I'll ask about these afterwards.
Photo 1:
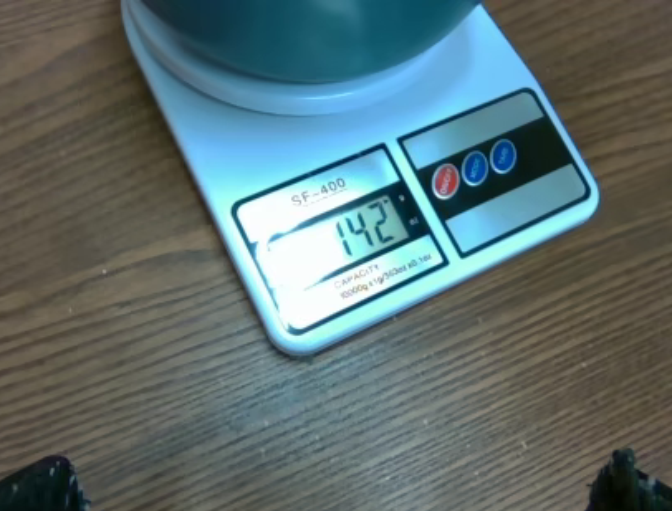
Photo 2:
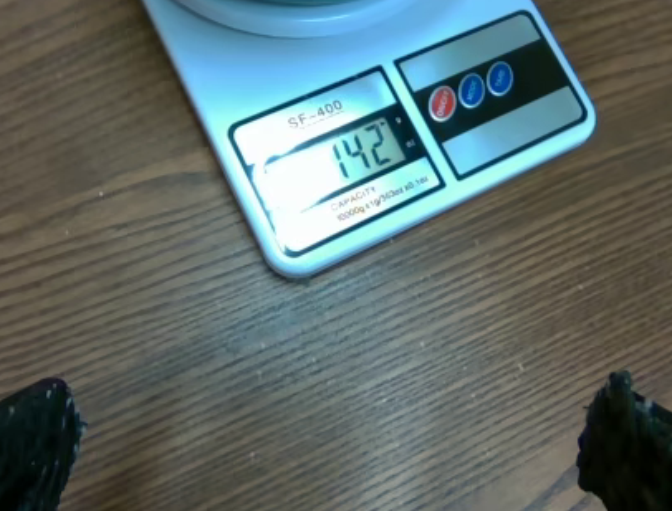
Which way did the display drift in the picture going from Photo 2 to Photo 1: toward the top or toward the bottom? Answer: toward the bottom
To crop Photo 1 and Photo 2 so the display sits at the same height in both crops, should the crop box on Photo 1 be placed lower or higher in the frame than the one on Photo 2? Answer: lower
